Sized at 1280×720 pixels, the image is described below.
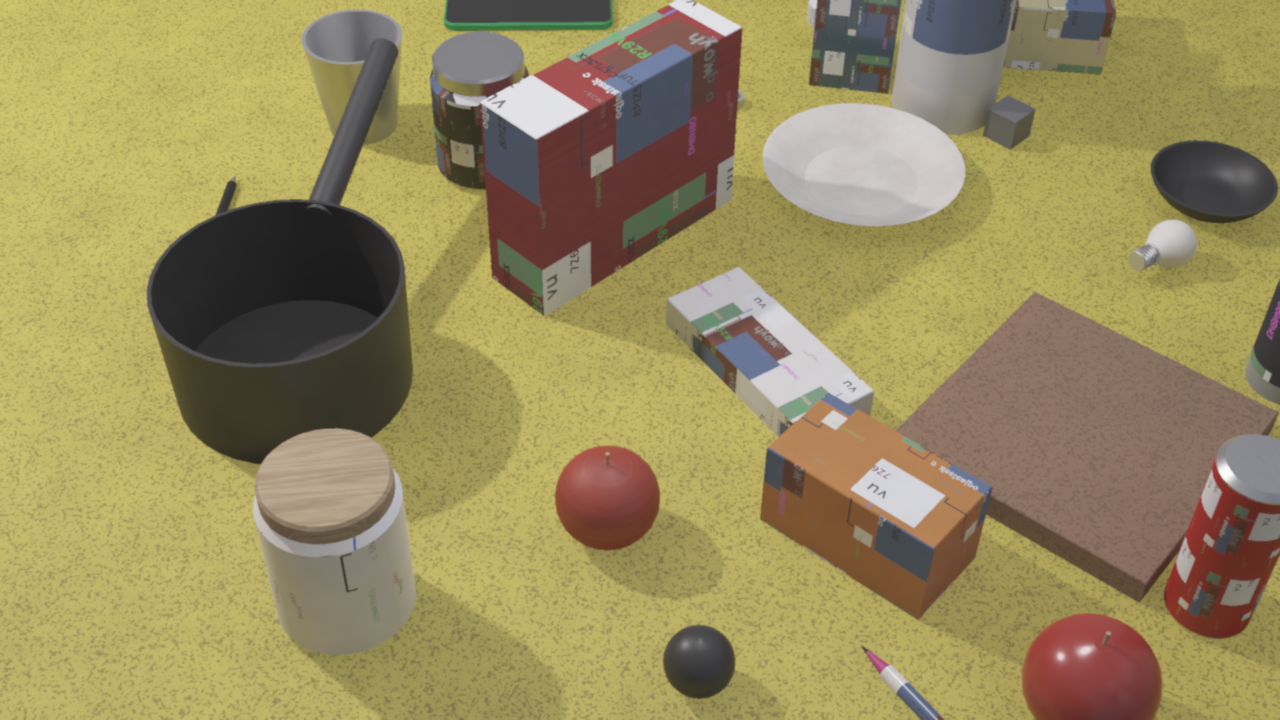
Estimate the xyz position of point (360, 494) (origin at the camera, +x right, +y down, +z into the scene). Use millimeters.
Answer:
(-158, 76, 906)

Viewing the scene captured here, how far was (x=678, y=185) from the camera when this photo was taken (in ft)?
4.019

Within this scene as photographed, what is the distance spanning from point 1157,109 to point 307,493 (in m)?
0.850

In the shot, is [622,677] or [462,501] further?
[462,501]

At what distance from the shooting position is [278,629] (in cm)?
98.3

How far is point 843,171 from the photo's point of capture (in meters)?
1.314

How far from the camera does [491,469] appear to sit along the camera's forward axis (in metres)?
1.079

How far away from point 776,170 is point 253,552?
0.523m

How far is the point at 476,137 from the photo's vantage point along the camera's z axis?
4.110 feet

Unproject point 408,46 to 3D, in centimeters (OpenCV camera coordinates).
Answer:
(-20.8, -28.2, 144.5)

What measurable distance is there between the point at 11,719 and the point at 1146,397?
2.487 feet

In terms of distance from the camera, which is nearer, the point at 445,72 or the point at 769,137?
the point at 445,72

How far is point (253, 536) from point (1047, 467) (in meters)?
0.520

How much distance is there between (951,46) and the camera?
1299 mm

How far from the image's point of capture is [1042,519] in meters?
1.027

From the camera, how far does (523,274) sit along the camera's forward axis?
118.0cm

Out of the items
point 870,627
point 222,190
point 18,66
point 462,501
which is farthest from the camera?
point 18,66
